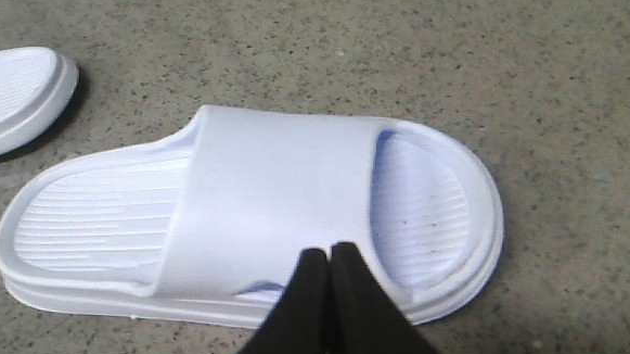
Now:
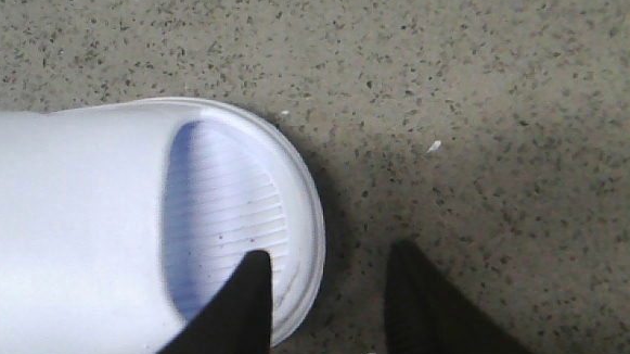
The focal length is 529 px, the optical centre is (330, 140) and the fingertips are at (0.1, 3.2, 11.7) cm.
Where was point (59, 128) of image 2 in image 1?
[295, 121]
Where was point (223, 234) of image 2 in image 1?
[407, 220]
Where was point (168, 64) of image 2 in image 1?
[363, 100]
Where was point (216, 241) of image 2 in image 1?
[400, 226]
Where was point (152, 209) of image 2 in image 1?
[364, 177]
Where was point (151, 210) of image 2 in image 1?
[363, 178]
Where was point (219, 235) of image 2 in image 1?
[404, 221]
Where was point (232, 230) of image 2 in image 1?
[415, 218]
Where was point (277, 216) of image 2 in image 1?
[457, 205]
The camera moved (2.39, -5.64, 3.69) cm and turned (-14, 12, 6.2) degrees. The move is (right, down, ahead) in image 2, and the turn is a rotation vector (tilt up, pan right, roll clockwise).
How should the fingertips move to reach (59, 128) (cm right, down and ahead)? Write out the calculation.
In image 1: (295, 121)
Lens distortion: small
Without the rotation = (295, 121) rotated by (14, -12, -6.2) degrees = (167, -5)
Parallax in y = -5 − 128 = -133 px
Pixels from centre = -5 − 140 = -145 px
Depth = (focal length × move down − pixels from centre × move ahead) ÷ parallax = (529 × (-5.64) − (-145) × 3.69) ÷ (-133) = (-2983.56 − (-535.05)) ÷ (-133) = -2448.51 ÷ (-133) = 18.4 cm
Right of the camera = (x − centre x) × depth ÷ focal length = (59 − 330) × 18.4 ÷ 529 = -9.4 cm
Down from the camera = (y − centre y) × depth ÷ focal length = (128 − 140) × 18.4 ÷ 529 = -0.4 cm
From the fingertips = (right, down, depth) − fingertips = (-9.4, -0.4, 18.4) − (0.1, 3.2, 11.7) = (-9.5, -3.6, 6.7) cm
If I closed now, would that point be between the fingertips? no
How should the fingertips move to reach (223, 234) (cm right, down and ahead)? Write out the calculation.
In image 1: (407, 220)
Lens distortion: small
Without the rotation = (407, 220) rotated by (14, -12, -6.2) degrees = (296, 87)
Parallax in y = 87 − 234 = -147 px
Pixels from centre = 87 − 140 = -53 px
Depth = (focal length × move down − pixels from centre × move ahead) ÷ parallax = (529 × (-5.64) − (-53) × 3.69) ÷ (-147) = (-2983.56 − (-195.57)) ÷ (-147) = -2787.99 ÷ (-147) = 19.0 cm
Right of the camera = (x − centre x) × depth ÷ focal length = (223 − 330) × 19.0 ÷ 529 = -3.8 cm
Down from the camera = (y − centre y) × depth ÷ focal length = (234 − 140) × 19.0 ÷ 529 = 3.4 cm
From the fingertips = (right, down, depth) − fingertips = (-3.8, 3.4, 19.0) − (0.1, 3.2, 11.7) = (-3.9, 0.2, 7.3) cm
If I closed now, would that point be between the fingertips? no
